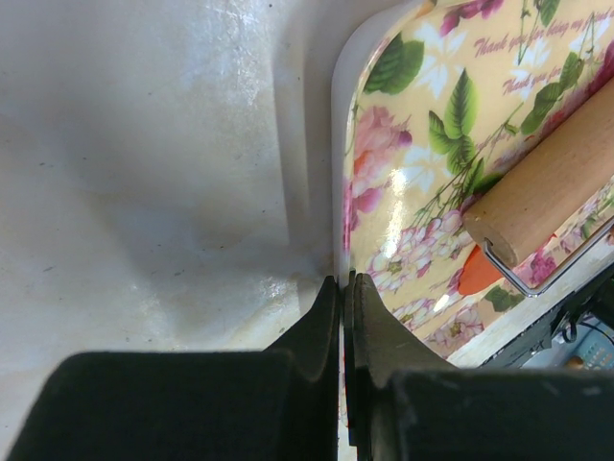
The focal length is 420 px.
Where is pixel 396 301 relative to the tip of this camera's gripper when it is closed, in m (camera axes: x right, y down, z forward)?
(0.026, 0.013, 0.040)

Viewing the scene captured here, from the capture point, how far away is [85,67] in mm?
74

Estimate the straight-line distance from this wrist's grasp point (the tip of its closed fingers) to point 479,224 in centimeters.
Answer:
6.1

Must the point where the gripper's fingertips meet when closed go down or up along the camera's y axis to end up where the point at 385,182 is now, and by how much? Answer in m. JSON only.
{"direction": "up", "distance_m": 0.035}

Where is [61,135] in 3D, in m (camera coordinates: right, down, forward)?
(-0.044, -0.017, 0.079)

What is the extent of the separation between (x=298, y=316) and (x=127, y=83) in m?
0.101

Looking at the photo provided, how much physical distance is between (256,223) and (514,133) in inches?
4.32

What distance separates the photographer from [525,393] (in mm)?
31

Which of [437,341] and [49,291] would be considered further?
[437,341]

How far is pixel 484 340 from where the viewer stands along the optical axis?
0.345 m

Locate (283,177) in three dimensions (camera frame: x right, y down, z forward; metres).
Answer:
(-0.006, -0.014, 0.112)

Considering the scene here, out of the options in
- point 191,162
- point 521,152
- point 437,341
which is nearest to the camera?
point 191,162

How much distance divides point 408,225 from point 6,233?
11.8cm

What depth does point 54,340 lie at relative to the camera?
0.344ft

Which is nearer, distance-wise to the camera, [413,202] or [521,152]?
[413,202]

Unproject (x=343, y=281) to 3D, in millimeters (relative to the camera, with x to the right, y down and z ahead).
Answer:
(12, 17, 133)

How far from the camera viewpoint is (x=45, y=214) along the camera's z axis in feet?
0.281

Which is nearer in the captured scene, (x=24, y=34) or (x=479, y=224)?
(x=24, y=34)

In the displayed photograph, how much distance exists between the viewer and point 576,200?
6.25 inches

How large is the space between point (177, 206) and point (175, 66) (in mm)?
32

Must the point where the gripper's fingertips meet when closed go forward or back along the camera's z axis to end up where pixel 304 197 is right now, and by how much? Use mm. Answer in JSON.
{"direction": "back", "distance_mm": 28}

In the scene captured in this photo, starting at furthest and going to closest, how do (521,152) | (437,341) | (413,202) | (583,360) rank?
(583,360) > (437,341) > (521,152) > (413,202)

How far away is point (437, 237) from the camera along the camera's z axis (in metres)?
0.172

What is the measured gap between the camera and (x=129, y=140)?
8.5 centimetres

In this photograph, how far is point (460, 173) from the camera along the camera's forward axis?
0.499 feet

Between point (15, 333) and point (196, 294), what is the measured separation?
41 millimetres
